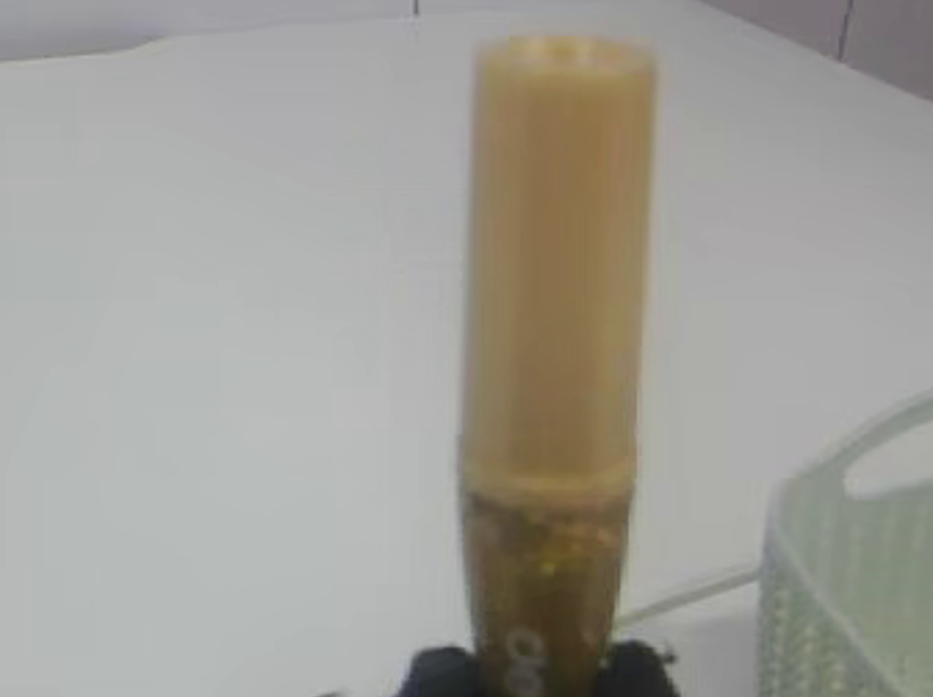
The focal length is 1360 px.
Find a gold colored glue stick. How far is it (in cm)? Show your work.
Pixel: (557, 438)
Endpoints: (466, 564), (621, 570)
Span in pixels = √((621 − 466)² + (570 − 564)²) = 155 px
Actual span ≈ 1.2 cm
Distance = focal length × actual span ÷ span in pixels = 1360 × 1.2 ÷ 155 = 10.5 cm
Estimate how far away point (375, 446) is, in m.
0.472
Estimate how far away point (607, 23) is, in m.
0.930
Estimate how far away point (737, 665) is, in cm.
38.9
